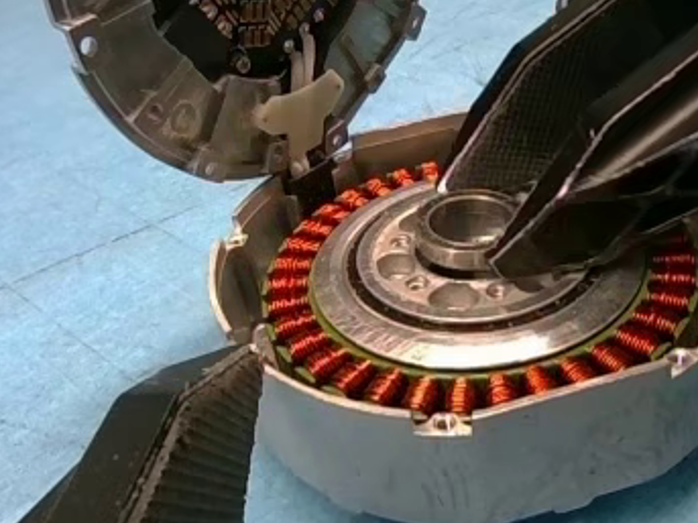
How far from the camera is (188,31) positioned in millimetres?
129

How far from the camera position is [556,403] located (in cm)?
9.9

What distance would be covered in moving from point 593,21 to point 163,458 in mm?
104

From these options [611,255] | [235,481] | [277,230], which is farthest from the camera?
[277,230]

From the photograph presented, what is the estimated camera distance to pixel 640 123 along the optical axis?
0.110 metres

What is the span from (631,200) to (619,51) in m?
0.040

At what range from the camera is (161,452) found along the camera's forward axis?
0.244ft

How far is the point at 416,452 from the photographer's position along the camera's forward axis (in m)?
0.103

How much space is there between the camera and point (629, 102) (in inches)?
4.28

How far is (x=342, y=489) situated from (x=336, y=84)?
3.01 inches

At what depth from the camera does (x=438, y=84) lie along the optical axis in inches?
9.75

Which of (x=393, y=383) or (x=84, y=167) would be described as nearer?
(x=393, y=383)

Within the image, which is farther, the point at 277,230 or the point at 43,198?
the point at 43,198

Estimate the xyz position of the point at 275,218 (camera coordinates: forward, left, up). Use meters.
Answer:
(0.153, 0.013, 0.008)

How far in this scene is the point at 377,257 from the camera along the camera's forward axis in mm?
135

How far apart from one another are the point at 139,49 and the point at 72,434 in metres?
0.075

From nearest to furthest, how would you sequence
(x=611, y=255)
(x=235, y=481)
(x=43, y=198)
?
(x=235, y=481) → (x=611, y=255) → (x=43, y=198)

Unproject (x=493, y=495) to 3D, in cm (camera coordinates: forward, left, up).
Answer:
(10.7, -1.9, -3.2)

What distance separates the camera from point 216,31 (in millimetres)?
134

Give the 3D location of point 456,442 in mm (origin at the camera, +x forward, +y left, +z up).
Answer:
(101, -14, -23)

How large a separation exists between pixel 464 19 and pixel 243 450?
0.752 feet

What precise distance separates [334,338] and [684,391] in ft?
0.169

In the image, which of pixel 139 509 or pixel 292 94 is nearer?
pixel 139 509
